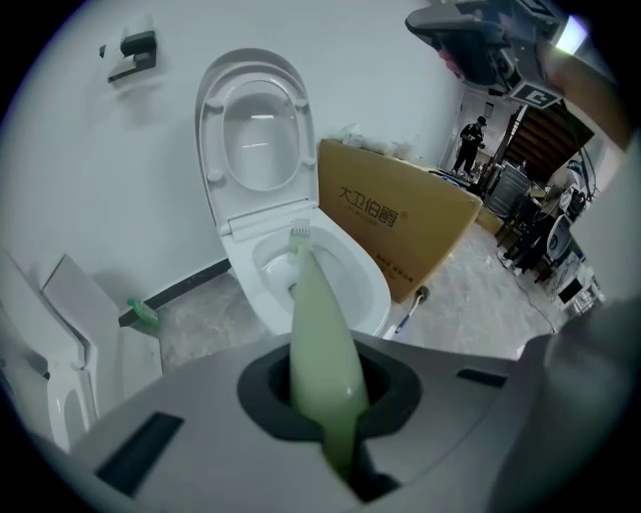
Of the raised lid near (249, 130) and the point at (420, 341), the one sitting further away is the point at (420, 341).
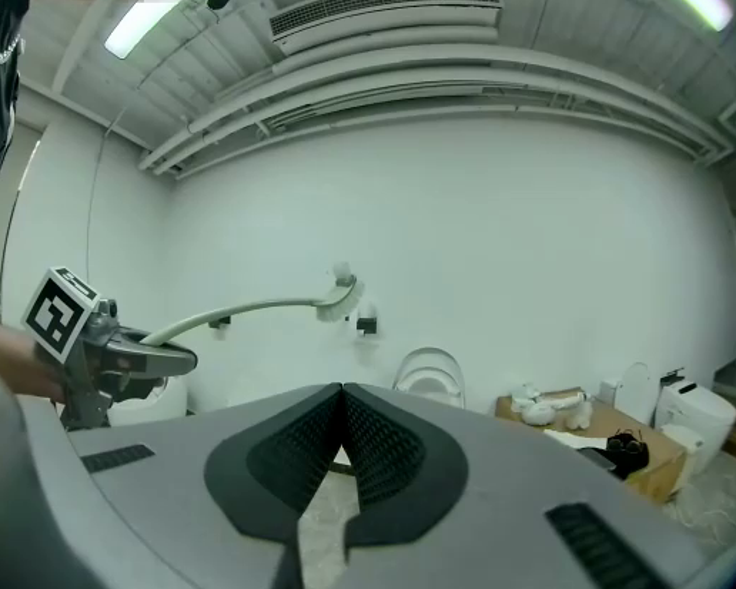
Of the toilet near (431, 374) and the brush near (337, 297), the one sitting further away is the toilet.
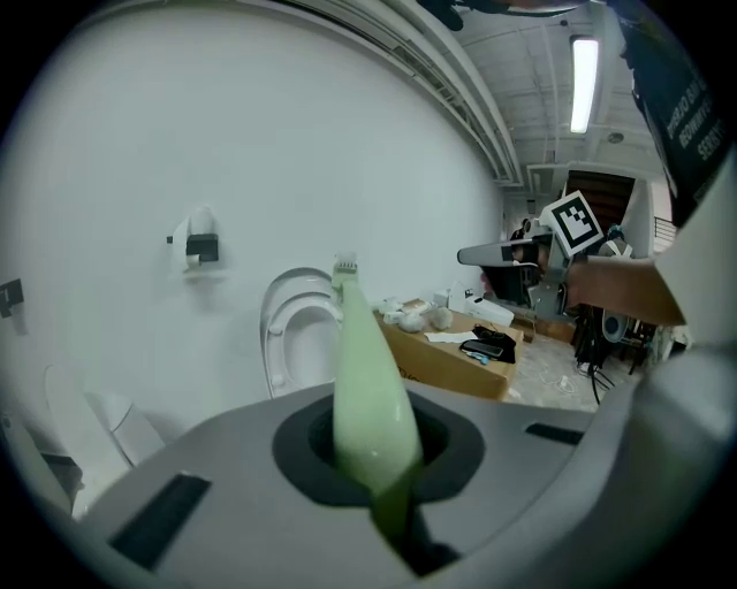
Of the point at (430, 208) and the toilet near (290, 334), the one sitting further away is the point at (430, 208).
